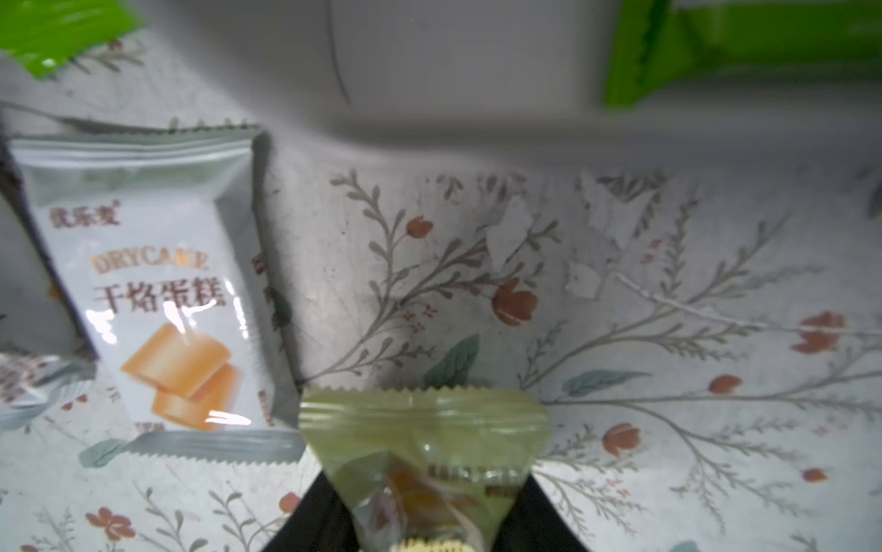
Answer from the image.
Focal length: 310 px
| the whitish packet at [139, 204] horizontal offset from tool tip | Left by 6.3cm. |
